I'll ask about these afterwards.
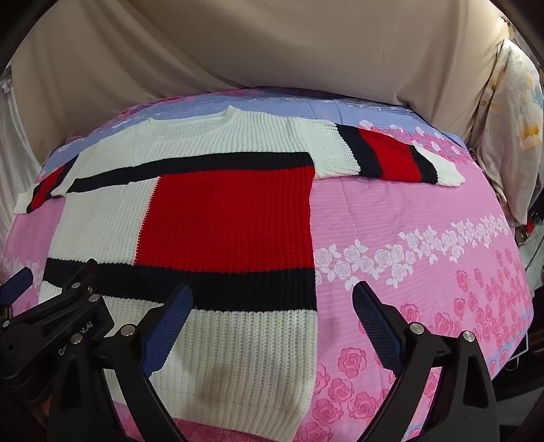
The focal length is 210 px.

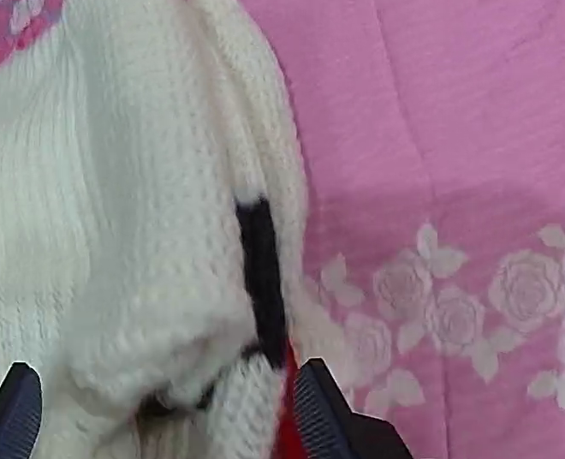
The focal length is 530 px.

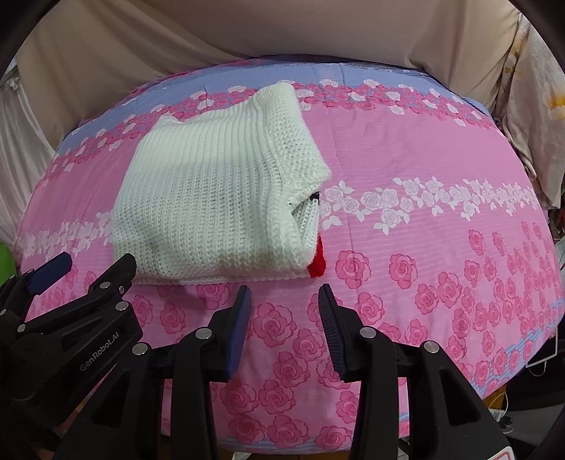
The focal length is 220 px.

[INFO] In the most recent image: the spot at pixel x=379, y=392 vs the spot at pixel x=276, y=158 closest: the spot at pixel x=379, y=392
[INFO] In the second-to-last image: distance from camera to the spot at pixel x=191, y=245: 11 centimeters
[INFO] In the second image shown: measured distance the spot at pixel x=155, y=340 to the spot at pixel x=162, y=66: 7 centimeters
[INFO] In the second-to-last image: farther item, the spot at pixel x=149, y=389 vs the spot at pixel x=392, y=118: the spot at pixel x=392, y=118
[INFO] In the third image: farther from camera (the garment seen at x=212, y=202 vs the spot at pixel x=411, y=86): the spot at pixel x=411, y=86
